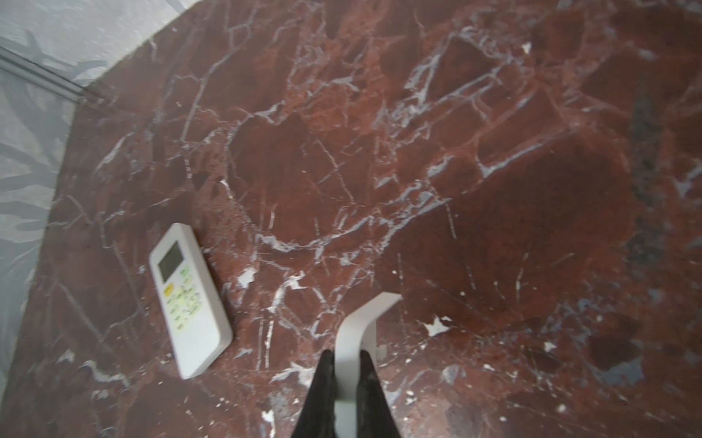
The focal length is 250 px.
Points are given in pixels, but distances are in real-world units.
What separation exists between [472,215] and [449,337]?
0.07m

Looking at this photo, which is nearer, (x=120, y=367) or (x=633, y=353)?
(x=633, y=353)

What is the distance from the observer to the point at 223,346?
19.9cm

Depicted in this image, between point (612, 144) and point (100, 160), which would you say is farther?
point (100, 160)

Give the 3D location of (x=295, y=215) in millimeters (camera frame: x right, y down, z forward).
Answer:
(-38, -4, 206)

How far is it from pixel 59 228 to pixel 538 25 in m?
0.70

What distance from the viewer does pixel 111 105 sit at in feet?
1.44

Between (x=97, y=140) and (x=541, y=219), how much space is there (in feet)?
2.09

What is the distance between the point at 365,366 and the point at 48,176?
805mm

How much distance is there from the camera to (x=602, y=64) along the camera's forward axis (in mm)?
132

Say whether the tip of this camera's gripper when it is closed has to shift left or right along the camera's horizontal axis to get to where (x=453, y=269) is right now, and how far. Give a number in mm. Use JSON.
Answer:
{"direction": "right", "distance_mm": 67}

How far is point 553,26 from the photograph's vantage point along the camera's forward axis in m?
0.14

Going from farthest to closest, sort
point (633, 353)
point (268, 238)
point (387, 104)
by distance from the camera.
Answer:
point (268, 238) → point (387, 104) → point (633, 353)

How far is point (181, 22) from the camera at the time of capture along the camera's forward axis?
0.37 m

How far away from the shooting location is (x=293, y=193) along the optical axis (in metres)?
0.21

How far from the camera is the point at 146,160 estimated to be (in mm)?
342

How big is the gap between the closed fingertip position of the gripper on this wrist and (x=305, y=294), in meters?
0.10

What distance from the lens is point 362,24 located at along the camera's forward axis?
8.30 inches

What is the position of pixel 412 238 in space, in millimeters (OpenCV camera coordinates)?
(45, 11, 159)

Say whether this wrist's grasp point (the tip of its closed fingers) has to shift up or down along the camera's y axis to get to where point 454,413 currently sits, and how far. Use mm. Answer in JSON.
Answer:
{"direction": "down", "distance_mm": 46}

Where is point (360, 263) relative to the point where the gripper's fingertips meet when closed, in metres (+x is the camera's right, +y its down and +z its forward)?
(0.014, -0.022, 0.078)

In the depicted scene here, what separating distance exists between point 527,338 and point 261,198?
211mm

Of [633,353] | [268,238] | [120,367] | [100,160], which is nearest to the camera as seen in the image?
[633,353]

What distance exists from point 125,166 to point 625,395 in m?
0.53

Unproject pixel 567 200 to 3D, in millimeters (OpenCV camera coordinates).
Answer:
(117, -10, 128)

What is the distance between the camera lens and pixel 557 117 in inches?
5.36

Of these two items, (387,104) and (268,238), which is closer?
(387,104)
